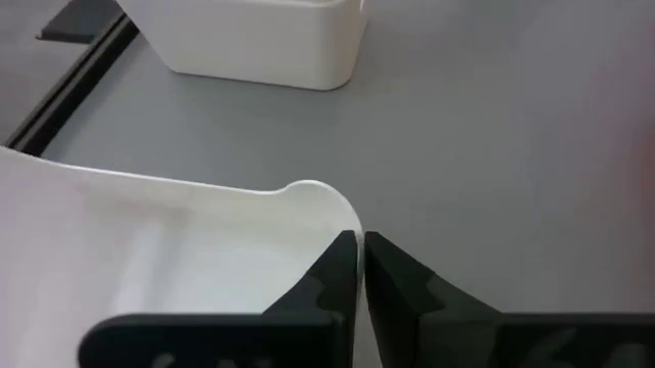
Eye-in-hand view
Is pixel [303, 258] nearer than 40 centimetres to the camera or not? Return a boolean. True
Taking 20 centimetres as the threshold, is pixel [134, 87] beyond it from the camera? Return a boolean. True
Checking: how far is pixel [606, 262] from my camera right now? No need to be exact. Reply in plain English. By my estimate, pixel [606, 262] is 20 centimetres from the camera.
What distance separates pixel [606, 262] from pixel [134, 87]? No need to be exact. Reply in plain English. The Euclidean distance from pixel [606, 262] to pixel [134, 87] measures 38 centimetres.
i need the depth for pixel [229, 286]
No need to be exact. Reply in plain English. By my estimate, pixel [229, 286] is 19 centimetres from the camera.
